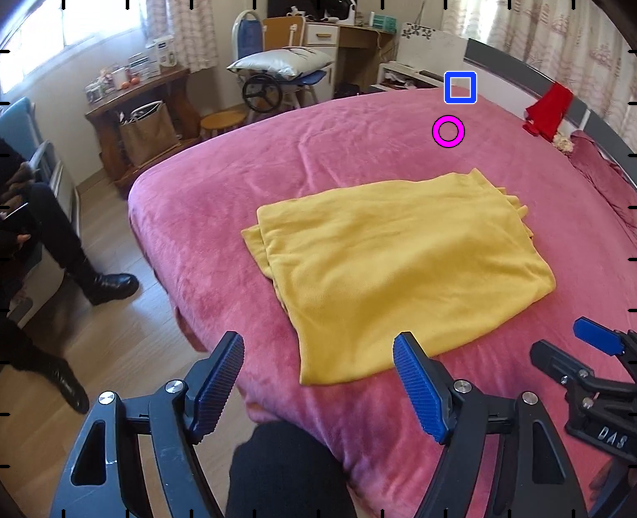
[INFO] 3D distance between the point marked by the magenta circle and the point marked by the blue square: 111.9 cm.
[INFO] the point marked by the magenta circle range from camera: 55.9 cm.
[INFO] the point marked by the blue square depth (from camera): 116.2 cm.
